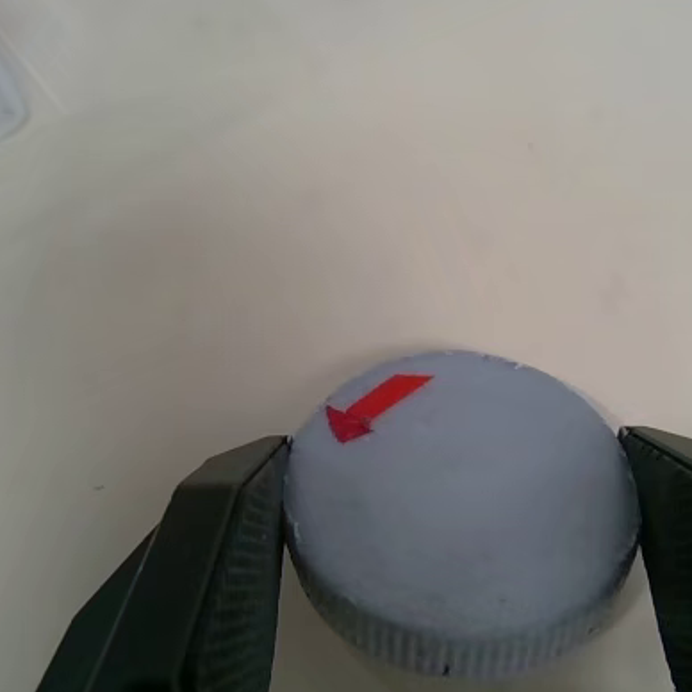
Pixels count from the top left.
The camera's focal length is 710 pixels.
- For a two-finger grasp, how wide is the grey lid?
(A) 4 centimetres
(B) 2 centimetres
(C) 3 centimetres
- (A)
